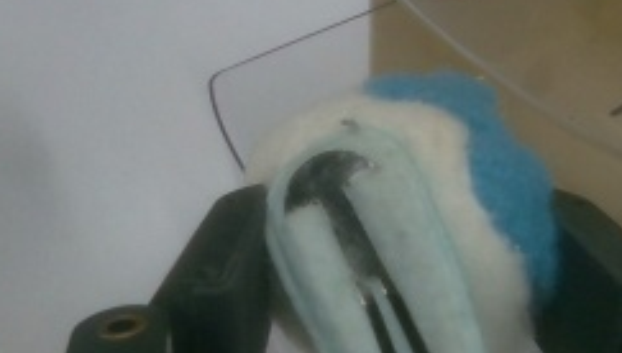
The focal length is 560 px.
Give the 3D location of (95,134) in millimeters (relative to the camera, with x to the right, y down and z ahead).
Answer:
(-109, -21, 291)

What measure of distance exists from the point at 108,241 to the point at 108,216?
14mm

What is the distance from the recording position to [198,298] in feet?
0.229

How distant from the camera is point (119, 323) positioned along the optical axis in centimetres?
7.0

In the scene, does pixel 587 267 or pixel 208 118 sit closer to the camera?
pixel 587 267

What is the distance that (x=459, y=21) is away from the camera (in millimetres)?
148

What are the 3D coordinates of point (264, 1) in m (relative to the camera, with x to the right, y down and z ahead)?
(-0.028, -0.109, 0.352)

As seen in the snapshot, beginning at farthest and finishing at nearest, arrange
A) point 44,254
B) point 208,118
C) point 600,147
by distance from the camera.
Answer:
point 208,118
point 44,254
point 600,147

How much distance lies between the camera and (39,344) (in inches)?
8.76

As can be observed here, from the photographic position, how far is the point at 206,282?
0.071 metres

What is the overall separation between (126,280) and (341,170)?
0.583 feet

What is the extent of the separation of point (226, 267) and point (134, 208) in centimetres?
19.8

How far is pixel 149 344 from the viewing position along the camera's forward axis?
66 mm

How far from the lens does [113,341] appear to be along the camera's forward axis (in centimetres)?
6.6

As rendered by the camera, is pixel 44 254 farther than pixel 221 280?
Yes

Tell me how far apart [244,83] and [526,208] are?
0.412 feet

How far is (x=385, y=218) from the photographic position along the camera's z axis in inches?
3.17

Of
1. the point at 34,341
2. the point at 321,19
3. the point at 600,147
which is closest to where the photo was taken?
the point at 600,147

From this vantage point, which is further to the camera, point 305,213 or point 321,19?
point 321,19

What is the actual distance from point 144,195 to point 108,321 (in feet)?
0.659

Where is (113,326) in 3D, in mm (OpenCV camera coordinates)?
(-24, 19, 70)

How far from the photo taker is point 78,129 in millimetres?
294
